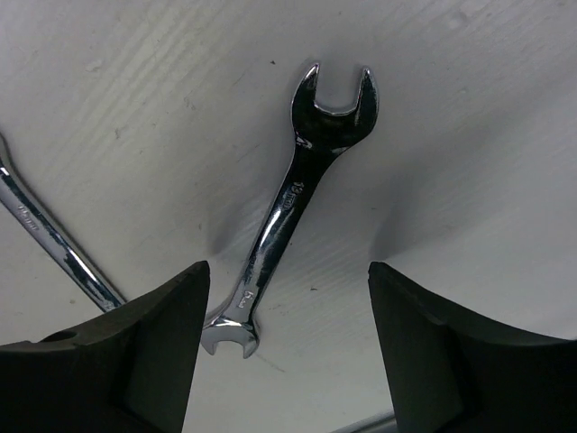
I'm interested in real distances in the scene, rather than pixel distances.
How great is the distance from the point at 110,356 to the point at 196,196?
2.98 inches

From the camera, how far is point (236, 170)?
130 millimetres

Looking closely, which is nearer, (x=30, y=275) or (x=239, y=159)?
(x=239, y=159)

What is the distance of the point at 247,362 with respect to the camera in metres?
0.194

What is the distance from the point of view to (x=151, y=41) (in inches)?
4.23

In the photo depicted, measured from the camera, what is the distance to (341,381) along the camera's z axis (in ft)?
0.661

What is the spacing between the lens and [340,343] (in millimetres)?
182

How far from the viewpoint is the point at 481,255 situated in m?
0.148

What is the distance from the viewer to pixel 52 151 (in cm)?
12.8

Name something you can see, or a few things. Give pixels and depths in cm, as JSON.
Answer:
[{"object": "white bench", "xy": [470, 135], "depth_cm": 12.0}, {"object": "silver open-end wrench", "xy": [291, 202], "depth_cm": 13.5}]

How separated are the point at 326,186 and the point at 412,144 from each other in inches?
1.31

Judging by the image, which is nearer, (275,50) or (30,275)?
(275,50)

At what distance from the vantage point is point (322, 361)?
0.629ft

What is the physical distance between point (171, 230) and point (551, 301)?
173 millimetres

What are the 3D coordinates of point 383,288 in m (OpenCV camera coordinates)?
(0.034, 0.026, 0.131)

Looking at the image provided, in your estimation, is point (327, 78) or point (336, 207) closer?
point (327, 78)

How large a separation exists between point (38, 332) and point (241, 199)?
0.142m

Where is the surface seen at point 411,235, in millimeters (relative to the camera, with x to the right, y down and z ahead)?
(48, 7, 144)
